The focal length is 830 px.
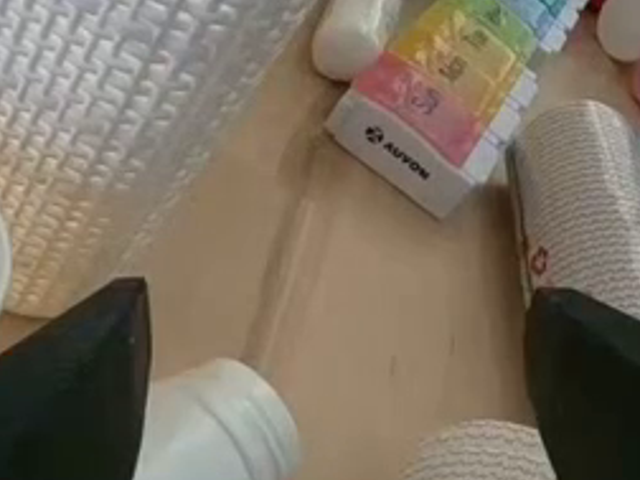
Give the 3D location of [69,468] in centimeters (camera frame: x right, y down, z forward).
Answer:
(-2.3, 2.0, 7.4)

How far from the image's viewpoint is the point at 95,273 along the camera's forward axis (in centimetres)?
18.0

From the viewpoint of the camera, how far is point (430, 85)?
0.27 meters

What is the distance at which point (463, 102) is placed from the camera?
10.83 inches

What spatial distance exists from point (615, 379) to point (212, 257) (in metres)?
0.12

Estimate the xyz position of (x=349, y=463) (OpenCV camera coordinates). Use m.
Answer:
(0.006, 0.048, 0.184)

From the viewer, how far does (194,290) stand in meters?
0.19

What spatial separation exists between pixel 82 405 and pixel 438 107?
0.21 meters

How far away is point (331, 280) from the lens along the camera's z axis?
0.684 ft

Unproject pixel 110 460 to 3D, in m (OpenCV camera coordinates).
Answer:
(-0.022, 0.023, 0.087)

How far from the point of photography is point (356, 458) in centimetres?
18.6

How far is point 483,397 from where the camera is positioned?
0.21 m

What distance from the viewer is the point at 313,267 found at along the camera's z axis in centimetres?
20.9

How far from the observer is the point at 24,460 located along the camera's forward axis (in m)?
0.06
